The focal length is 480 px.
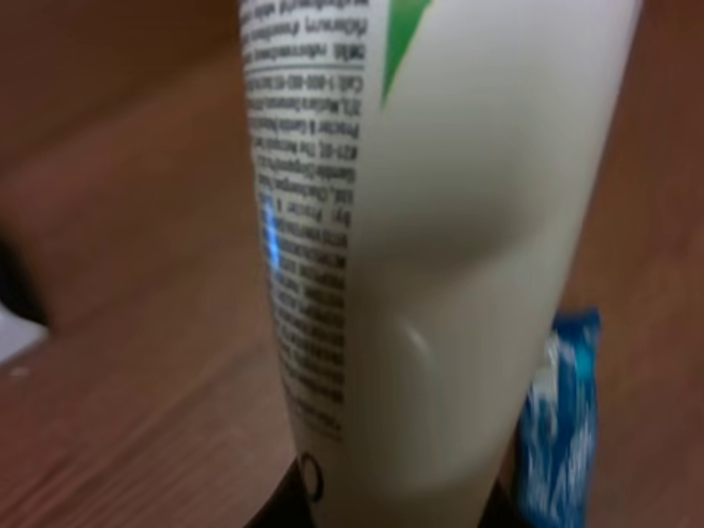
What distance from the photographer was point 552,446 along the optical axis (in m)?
0.34

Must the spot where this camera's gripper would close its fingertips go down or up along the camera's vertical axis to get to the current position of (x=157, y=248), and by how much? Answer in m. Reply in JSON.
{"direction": "up", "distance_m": 0.047}

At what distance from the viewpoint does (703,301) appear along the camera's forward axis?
357 millimetres

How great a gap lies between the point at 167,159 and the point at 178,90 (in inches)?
2.66

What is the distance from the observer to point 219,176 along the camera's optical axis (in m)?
0.42

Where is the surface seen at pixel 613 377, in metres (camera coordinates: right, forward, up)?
(0.203, 0.352, -0.088)

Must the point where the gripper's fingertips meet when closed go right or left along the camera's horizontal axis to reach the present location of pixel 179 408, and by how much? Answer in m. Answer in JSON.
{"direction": "left", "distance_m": 0.141}

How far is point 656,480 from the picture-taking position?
0.33 meters

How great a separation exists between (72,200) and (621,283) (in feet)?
1.53

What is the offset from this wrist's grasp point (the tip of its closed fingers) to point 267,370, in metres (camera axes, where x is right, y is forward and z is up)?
(-0.073, 0.286, -0.049)

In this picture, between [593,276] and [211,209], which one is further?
[211,209]

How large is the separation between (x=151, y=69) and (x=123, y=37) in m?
0.03

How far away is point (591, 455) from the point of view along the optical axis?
0.34 m

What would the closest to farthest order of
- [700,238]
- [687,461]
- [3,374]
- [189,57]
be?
[687,461]
[700,238]
[3,374]
[189,57]

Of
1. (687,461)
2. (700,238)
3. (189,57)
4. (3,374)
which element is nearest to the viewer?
(687,461)

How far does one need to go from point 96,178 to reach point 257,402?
0.24 m

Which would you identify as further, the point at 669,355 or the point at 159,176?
the point at 159,176

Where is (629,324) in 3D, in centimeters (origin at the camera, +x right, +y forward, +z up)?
(22.1, 36.0, -4.8)

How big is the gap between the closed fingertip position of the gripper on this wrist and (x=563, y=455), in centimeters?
30.0

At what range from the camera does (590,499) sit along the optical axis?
1.104 feet

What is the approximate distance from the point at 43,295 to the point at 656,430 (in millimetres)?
500

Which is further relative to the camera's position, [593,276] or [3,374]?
[3,374]

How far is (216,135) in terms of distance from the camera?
0.43 metres

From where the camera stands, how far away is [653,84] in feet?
1.32

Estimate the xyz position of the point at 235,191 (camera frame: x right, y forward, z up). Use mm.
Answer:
(-99, 416, 62)

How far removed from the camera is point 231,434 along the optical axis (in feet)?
1.22

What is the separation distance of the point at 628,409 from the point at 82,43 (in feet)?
1.72
